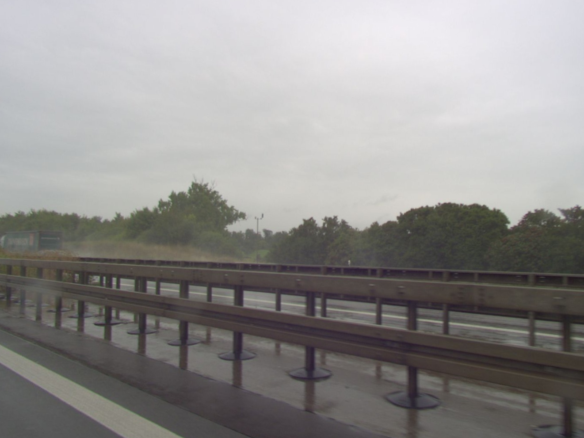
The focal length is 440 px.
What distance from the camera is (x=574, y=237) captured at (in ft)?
76.7

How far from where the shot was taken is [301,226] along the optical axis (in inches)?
1490

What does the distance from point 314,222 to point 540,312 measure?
121 ft

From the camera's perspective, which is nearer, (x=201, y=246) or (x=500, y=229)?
(x=500, y=229)

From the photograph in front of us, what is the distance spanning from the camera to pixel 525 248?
24726 millimetres

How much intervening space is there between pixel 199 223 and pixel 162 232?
1399 centimetres

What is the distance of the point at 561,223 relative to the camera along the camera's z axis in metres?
26.1

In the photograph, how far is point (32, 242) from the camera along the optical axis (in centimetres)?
5111

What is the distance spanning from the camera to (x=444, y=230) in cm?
2857

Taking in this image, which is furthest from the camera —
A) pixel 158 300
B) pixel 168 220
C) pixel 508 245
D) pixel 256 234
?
pixel 168 220

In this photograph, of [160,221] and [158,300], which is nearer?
[158,300]

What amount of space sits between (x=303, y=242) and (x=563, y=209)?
18.9 meters

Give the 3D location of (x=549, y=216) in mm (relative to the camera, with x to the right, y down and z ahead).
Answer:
(15423, -168, 25766)

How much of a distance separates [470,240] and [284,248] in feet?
53.2

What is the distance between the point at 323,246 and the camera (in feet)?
119

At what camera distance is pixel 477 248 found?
27251 millimetres

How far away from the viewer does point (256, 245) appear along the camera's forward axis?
44.3m

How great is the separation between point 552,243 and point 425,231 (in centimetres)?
776

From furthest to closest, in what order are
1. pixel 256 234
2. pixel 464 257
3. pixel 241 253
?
pixel 241 253, pixel 256 234, pixel 464 257

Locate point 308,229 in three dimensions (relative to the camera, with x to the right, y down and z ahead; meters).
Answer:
(1.39, 0.89, 36.69)

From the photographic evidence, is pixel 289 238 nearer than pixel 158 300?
No

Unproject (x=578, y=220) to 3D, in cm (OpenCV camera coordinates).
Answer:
(1680, 7, 2512)

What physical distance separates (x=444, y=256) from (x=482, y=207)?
4334mm
